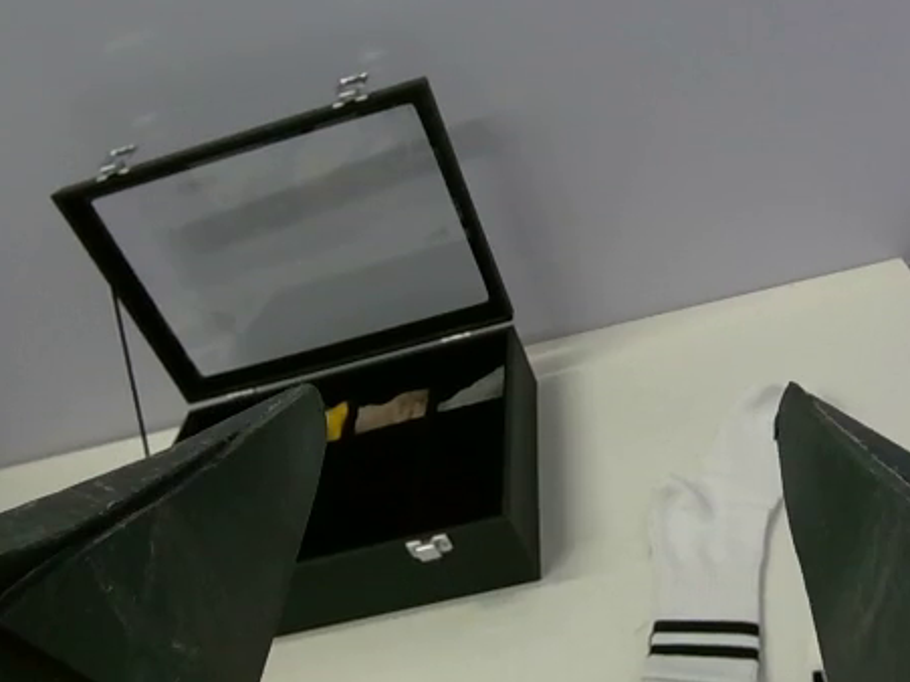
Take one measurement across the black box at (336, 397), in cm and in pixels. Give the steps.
True size ≈ 41.8 cm
Opposite edges: (239, 134), (413, 606)
Apparent size = √((413 - 239)² + (606 - 134)²) = 503 px
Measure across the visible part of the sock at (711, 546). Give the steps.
True size ≈ 8.4 cm
Opposite edges: (650, 542), (763, 550)
Apparent size = √((763 - 650)² + (550 - 542)²) = 113 px
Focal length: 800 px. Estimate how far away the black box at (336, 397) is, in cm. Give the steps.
Distance = focal length × true size / apparent size = 800 × 41.8 / 503 = 66.5 cm
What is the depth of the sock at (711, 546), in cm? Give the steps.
Distance = focal length × true size / apparent size = 800 × 8.4 / 113 = 59.5 cm
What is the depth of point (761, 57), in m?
0.681
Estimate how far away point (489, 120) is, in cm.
71.1
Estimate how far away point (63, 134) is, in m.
0.714
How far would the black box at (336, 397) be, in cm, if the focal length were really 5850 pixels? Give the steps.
Distance = focal length × true size / apparent size = 5850 × 41.8 / 503 = 486.1 cm
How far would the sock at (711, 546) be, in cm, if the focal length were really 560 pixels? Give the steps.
Distance = focal length × true size / apparent size = 560 × 8.4 / 113 = 41.6 cm
